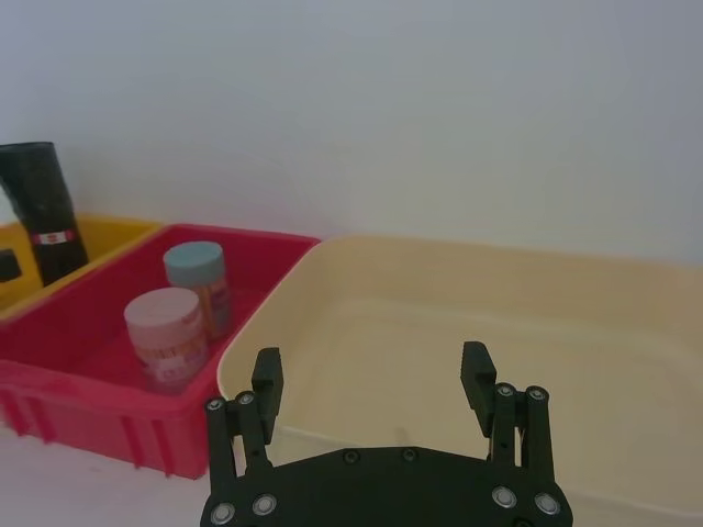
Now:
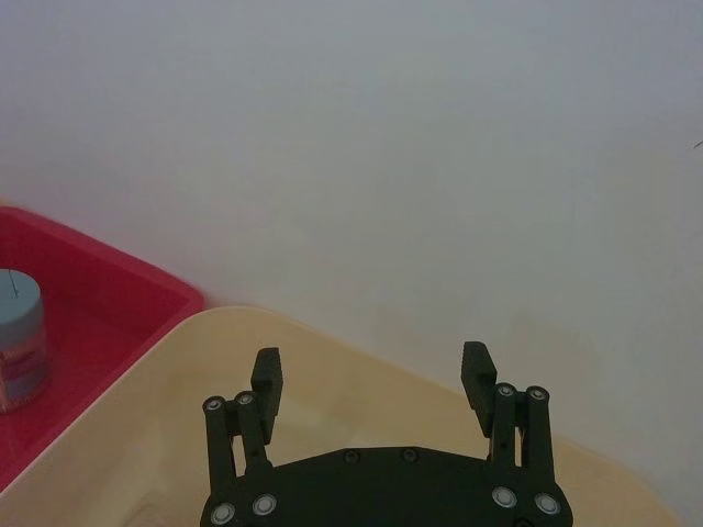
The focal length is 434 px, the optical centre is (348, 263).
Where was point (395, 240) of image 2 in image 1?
[434, 140]
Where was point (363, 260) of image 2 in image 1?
[417, 165]
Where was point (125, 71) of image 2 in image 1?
[238, 101]
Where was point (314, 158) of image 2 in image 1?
[367, 106]
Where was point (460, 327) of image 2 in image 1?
[497, 185]
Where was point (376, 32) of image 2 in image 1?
[383, 13]
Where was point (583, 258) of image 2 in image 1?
[552, 96]
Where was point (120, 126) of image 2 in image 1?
[239, 140]
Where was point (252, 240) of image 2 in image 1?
[340, 184]
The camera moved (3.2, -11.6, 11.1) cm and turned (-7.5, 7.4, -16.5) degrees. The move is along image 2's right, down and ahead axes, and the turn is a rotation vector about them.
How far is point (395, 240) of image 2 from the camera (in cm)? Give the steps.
Match in image 1: (434, 140)
Lens distortion: small
Without the rotation = (434, 140) rotated by (7.5, -7.4, 16.5) degrees = (420, 103)
Parallax in y = 103 - 240 = -137 px
Pixels from centre = 103 - 263 = -160 px
Depth = (focal length · move down - pixels from centre · move ahead) / parallax = (434 · (-11.6) - (-160) · 11.1) / (-137) = (-5034.4 - (-1776)) / (-137) = -3258.4 / (-137) = 23.8 cm
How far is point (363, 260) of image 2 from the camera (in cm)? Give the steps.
Match in image 1: (417, 165)
Lens distortion: small
Without the rotation = (417, 165) rotated by (7.5, -7.4, 16.5) degrees = (396, 122)
Parallax in y = 122 - 260 = -138 px
Pixels from centre = 122 - 263 = -141 px
Depth = (focal length · move down - pixels from centre · move ahead) / parallax = (434 · (-11.6) - (-141) · 11.1) / (-138) = (-5034.4 - (-1565.1)) / (-138) = -3469.3 / (-138) = 25.1 cm
